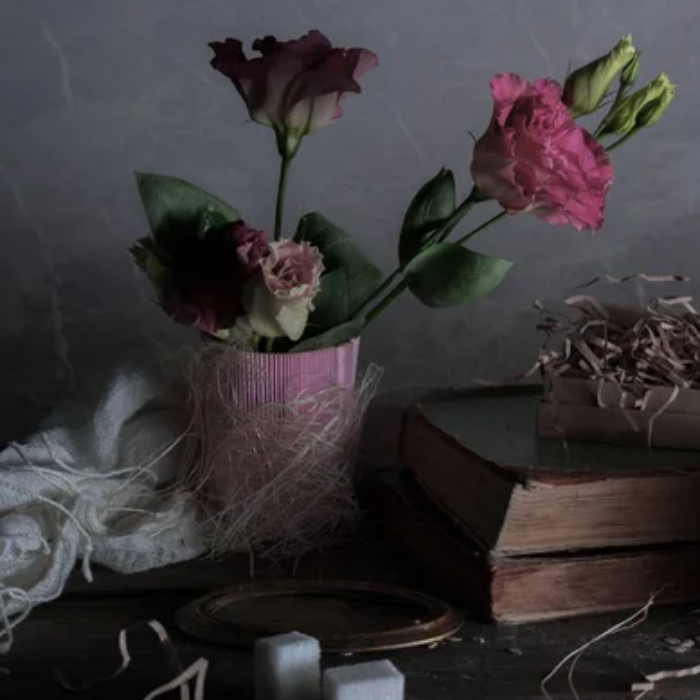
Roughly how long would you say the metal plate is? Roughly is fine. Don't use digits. Nine centimetres.
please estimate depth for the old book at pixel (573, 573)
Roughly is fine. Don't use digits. Seventy-two centimetres.
